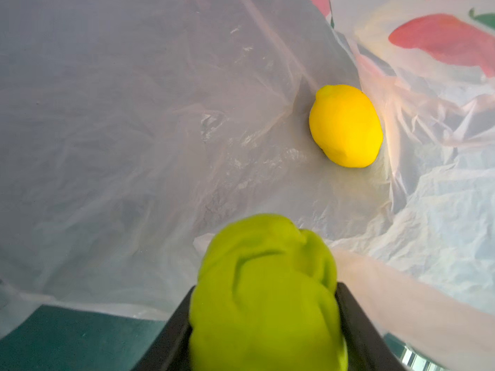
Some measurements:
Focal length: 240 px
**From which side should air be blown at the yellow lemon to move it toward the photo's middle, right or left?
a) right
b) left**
a)

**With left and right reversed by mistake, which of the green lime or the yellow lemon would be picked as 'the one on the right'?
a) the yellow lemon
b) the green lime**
b)

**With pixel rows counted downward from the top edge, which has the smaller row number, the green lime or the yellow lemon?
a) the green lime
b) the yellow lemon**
b)

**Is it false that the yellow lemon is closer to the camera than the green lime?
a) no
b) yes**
b)

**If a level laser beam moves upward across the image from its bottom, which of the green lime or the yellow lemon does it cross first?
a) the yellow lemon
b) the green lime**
b)

